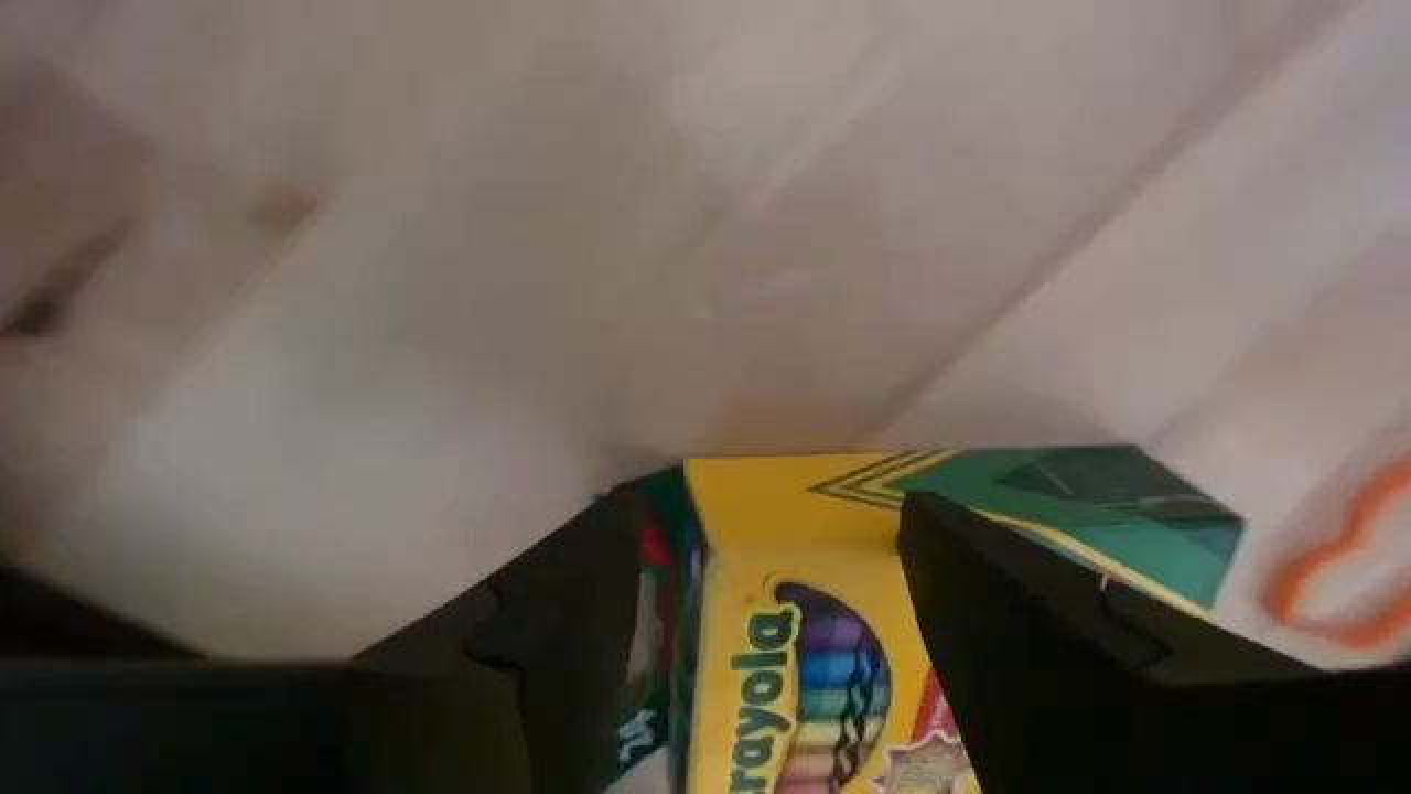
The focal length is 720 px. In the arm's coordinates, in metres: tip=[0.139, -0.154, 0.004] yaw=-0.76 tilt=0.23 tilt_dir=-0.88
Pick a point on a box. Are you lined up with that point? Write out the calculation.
Box: pixel (799, 640)
Where the gripper would land: (777, 528)
Gap right in the image: about 0.002 m
Gap up in the image: about -0.017 m
Image right, in the arm's axes = (cos(yaw), sin(yaw)) = (cos(-0.76), sin(-0.76)) = (0.725, -0.689)
Image up, in the arm's axes = (-sin(yaw), cos(yaw)) = (0.689, 0.725)
Move = gap right * image right + gap up * image up = 0.002 * (0.725, -0.689) + (-0.017) * (0.689, 0.725) = (-0.010, -0.014) m
Goal = tip + move = (0.139, -0.154) + (-0.010, -0.014) = (0.129, -0.168) m
Length of the move = sqrt((-0.010)^2 + (-0.014)^2) = 0.017 m
Lined up (within 0.02 m)? 0.017 < 0.02, so yes
